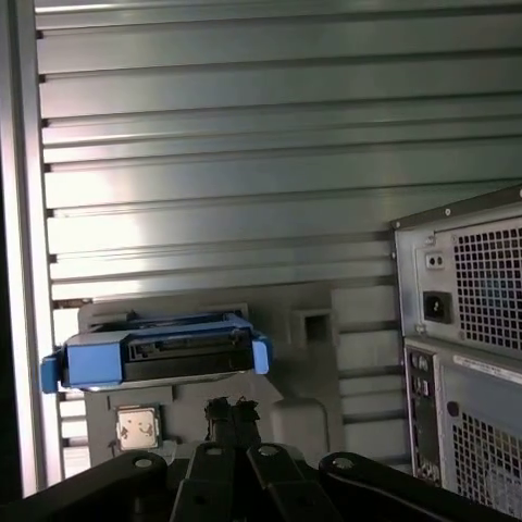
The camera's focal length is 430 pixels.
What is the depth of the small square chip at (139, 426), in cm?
35.2
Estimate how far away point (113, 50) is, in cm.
37.8
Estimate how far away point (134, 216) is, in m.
0.38
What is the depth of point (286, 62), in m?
0.38
